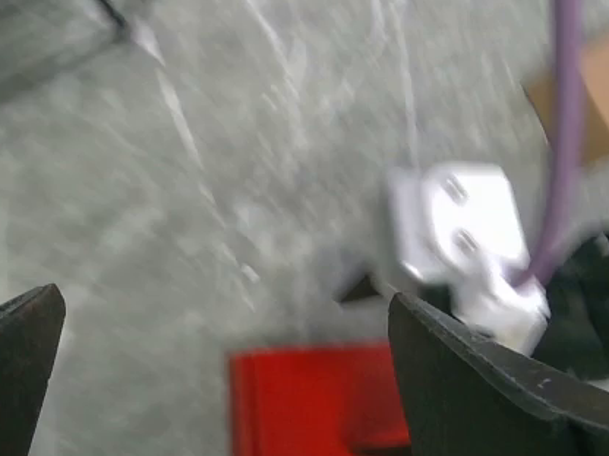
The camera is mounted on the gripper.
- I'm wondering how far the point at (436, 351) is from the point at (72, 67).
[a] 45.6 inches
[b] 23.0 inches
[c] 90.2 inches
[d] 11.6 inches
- d
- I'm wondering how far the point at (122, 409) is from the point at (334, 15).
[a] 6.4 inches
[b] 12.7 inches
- b
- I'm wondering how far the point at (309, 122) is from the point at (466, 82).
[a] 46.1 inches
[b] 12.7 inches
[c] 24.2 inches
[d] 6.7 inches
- d
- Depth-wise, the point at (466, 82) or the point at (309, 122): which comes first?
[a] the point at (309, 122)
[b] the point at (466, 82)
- a
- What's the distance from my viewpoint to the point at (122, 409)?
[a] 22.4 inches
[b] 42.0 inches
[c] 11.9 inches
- c
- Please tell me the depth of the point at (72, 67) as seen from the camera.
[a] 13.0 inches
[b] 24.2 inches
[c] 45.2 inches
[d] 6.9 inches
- a
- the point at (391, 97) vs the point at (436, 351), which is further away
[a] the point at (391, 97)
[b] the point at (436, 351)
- a
